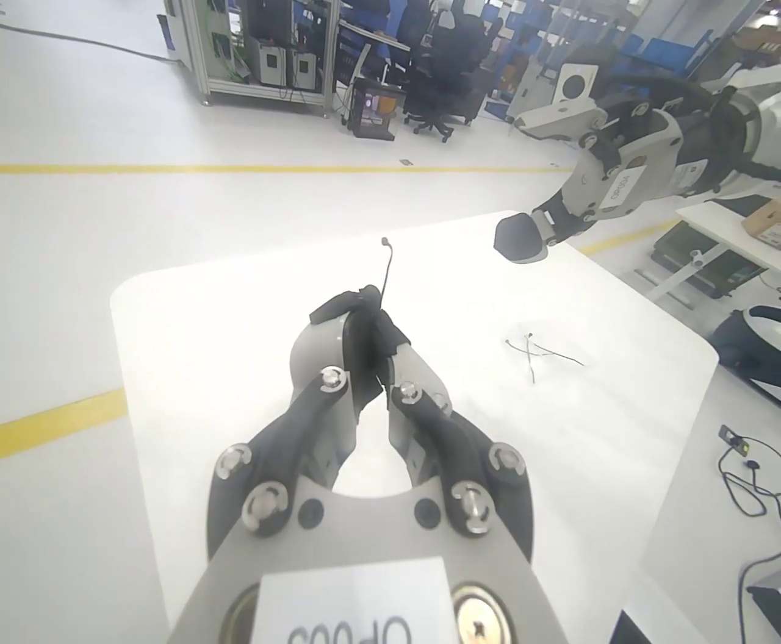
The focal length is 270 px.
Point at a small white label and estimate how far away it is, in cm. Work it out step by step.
Position in the image: (392, 602)
Edge pixels: (258, 601), (451, 601)
Size in pixels = 451 - 258 = 193 px
Actual size ≈ 3.4 cm
Distance = focal length · actual size / size in pixels = 270 · 3.4 / 193 = 4.8 cm
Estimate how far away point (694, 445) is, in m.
1.189
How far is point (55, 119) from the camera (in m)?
1.739
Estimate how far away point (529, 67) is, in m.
4.444
